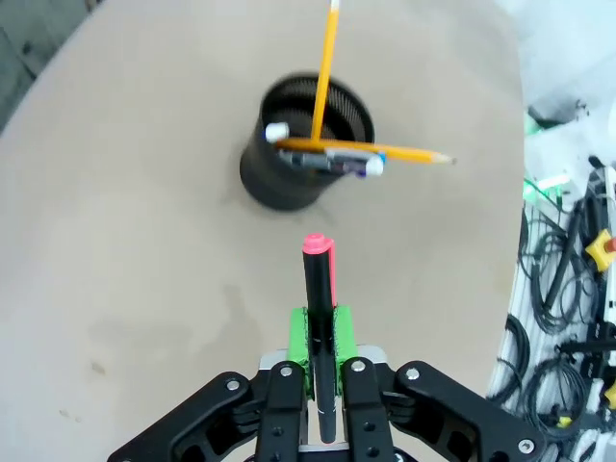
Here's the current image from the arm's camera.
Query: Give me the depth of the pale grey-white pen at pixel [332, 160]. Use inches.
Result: 8.5
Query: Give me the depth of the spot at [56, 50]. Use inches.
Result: 14.6
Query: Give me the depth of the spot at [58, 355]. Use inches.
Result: 8.8
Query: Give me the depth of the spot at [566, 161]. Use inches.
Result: 21.4
